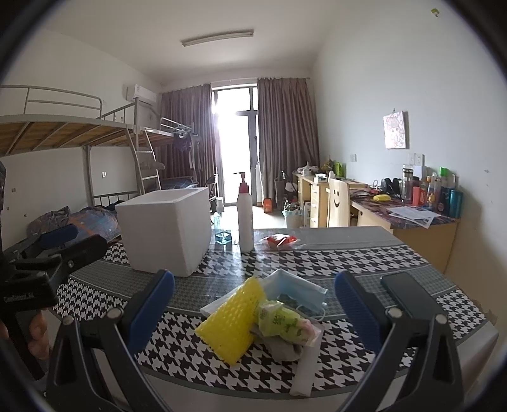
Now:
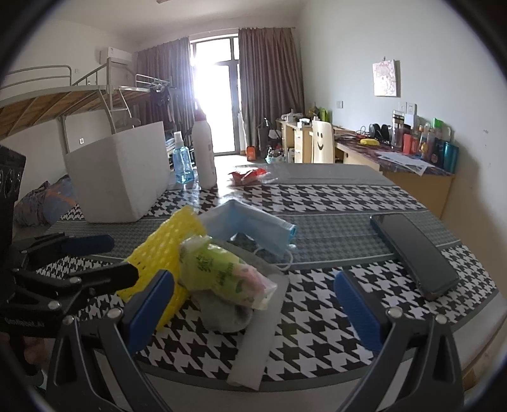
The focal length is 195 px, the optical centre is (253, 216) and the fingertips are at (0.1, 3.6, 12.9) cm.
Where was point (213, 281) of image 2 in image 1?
[282, 330]
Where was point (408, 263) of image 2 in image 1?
[407, 311]
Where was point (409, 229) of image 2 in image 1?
[411, 284]
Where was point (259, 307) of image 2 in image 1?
[310, 344]
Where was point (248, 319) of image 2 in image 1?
[301, 353]
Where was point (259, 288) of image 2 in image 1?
[312, 333]
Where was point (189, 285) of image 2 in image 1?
[265, 333]
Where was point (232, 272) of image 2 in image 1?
[296, 324]
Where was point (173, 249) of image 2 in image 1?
[246, 308]
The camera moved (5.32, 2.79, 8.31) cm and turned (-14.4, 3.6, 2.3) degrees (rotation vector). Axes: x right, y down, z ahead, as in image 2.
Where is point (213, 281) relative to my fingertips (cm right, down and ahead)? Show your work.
Same point in image 1: (282, 330)
Lens distortion: too large to triangulate
Estimated depth ≈ 13.5 cm
Right of the camera ≈ -2.9 cm
Down from the camera ≈ 4.8 cm
From the fingertips = (right, down, depth) − fingertips = (-2.9, 4.8, 13.5) − (0.1, 3.6, 12.9) = (-3.0, 1.2, 0.6) cm
Between the fingers? maybe
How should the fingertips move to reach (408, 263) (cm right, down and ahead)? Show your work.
Same point in image 1: (407, 311)
Lens distortion: too large to triangulate
Estimated depth ≈ 17.4 cm
Right of the camera ≈ 18.6 cm
Down from the camera ≈ 5.7 cm
From the fingertips = (right, down, depth) − fingertips = (18.6, 5.7, 17.4) − (0.1, 3.6, 12.9) = (18.5, 2.1, 4.5) cm
Between the fingers? no
